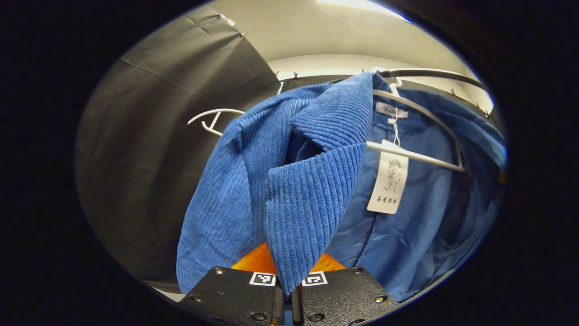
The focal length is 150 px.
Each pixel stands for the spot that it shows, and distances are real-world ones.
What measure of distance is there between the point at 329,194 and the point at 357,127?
0.197 feet

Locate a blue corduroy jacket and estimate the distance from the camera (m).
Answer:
(299,190), 0.087 m

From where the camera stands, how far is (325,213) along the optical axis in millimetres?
81

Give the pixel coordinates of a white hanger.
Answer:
[425, 158]

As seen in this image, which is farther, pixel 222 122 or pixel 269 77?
pixel 269 77

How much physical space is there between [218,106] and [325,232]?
2.370 feet

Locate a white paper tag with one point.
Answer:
[387, 181]

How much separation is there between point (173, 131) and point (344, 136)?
591 millimetres

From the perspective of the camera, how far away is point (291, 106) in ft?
0.44

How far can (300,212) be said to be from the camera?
3.23 inches

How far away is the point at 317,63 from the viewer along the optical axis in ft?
5.24

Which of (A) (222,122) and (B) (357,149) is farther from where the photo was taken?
(A) (222,122)

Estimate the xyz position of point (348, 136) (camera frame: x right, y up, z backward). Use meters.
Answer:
(0.042, 0.024, -0.095)

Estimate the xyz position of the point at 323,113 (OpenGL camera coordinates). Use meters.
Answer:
(0.028, 0.047, -0.107)

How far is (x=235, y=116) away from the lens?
0.70m

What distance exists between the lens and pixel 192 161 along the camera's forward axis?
520 millimetres

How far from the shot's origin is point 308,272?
0.215 ft

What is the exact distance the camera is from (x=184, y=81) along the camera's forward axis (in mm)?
375

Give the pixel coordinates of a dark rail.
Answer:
(429, 72)

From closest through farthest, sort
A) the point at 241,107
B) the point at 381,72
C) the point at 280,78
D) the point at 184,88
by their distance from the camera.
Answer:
the point at 381,72, the point at 184,88, the point at 241,107, the point at 280,78

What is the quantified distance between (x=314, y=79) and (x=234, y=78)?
59.3cm
